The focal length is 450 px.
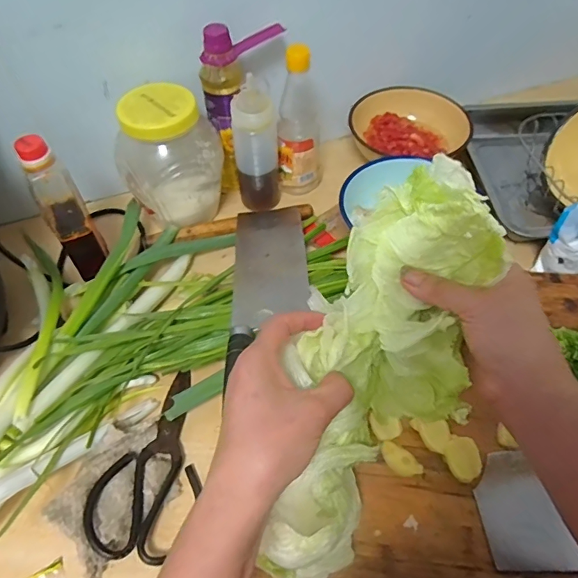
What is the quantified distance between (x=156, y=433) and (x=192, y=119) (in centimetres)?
34.4

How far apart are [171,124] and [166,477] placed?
14.52 inches

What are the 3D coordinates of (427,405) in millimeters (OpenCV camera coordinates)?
(93, 79, 305)

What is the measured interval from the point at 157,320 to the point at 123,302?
6.5 centimetres

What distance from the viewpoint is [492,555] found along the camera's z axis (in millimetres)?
386

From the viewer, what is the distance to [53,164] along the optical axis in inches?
18.80

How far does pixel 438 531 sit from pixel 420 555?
2.6 centimetres

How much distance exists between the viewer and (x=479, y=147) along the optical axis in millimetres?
732

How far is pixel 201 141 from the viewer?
1.774 feet

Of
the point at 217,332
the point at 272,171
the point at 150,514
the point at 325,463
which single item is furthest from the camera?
the point at 272,171

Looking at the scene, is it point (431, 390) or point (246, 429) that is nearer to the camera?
point (246, 429)

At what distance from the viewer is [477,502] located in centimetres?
41.2

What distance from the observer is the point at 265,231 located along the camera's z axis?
0.601 m

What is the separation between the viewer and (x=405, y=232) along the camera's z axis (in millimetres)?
311

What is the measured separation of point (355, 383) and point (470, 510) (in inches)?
7.71

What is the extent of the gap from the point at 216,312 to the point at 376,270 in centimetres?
24.7

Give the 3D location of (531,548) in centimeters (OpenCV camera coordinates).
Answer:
(20.6, 22.0, 38.3)

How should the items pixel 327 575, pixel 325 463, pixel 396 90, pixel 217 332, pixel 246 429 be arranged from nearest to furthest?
pixel 246 429 → pixel 325 463 → pixel 327 575 → pixel 217 332 → pixel 396 90

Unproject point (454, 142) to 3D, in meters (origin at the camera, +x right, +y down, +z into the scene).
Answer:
(0.253, -0.223, 0.689)

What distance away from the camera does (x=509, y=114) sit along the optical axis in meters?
0.770

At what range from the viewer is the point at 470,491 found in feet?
1.366

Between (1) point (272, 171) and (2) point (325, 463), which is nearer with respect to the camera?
(2) point (325, 463)

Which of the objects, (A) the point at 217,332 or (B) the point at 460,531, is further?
(A) the point at 217,332
